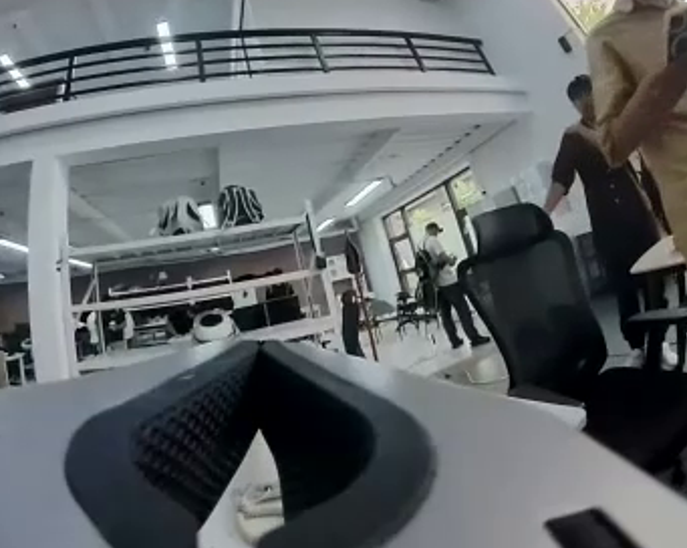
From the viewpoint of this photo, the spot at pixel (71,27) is 2.6 m away.
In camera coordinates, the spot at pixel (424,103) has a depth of 2.7 m.
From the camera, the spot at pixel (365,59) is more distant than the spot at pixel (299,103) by 0.6 m.
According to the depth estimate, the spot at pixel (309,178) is 4.1 m from the camera.
